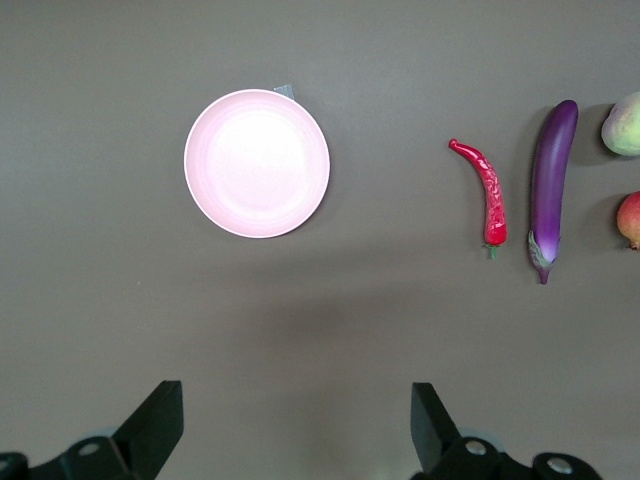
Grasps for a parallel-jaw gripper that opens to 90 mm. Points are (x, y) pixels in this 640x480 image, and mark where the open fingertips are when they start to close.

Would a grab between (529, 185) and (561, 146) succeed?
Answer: No

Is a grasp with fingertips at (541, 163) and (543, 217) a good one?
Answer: No

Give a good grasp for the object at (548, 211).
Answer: [[515, 192], [569, 189]]

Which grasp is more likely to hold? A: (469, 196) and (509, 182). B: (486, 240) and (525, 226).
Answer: A

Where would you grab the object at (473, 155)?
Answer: [[475, 194], [502, 183]]

